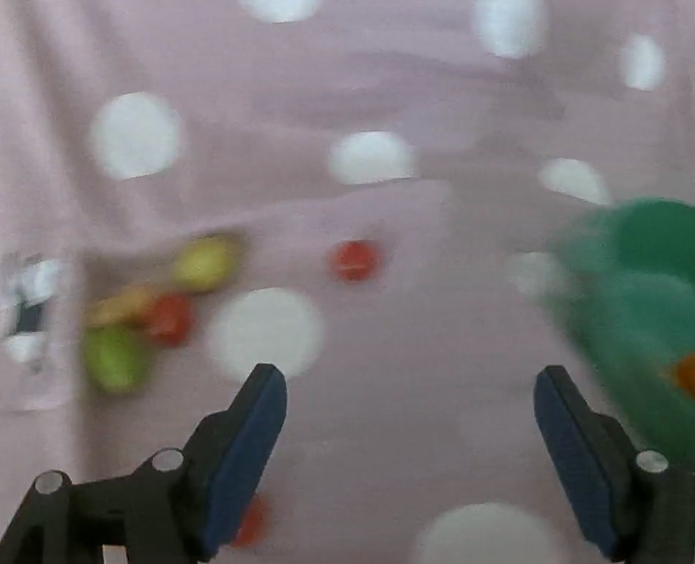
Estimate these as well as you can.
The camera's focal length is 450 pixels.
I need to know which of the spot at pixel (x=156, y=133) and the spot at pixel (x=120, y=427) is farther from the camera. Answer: spot at pixel (x=156, y=133)
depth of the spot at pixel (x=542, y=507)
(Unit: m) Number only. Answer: 0.195
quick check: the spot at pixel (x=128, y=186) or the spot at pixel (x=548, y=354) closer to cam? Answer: spot at pixel (x=548, y=354)
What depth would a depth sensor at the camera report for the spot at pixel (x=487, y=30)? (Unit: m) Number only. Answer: 0.318
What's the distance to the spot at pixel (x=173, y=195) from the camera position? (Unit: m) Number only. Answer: 0.300
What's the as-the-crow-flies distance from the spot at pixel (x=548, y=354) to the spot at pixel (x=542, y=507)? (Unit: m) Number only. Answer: 0.090
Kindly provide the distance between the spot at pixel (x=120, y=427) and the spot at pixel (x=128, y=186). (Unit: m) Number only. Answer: 0.166
